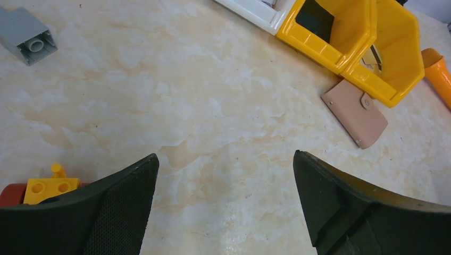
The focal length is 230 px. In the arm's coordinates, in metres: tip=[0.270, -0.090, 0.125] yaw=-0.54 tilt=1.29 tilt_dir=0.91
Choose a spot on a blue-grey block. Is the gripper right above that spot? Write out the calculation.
Blue-grey block: at (27, 40)
Where the gripper would land: (188, 182)
Gap right in the picture ≈ -0.158 m
Gap up in the picture ≈ 0.106 m
Picture right, in the arm's axes = (cos(yaw), sin(yaw)) = (cos(-0.54), sin(-0.54)) = (0.858, -0.514)
Picture up, in the arm's axes = (-sin(yaw), cos(yaw)) = (0.514, 0.858)
Move = gap right * picture right + gap up * picture up = -0.158 * (0.858, -0.514) + 0.106 * (0.514, 0.858) = (-0.081, 0.172) m
Goal = tip + move = (0.270, -0.090) + (-0.081, 0.172) = (0.189, 0.082) m
Distance to move = sqrt((-0.081)^2 + 0.172^2) = 0.190 m
Lined up (within 0.02 m)? 0.190 >= 0.02, so no
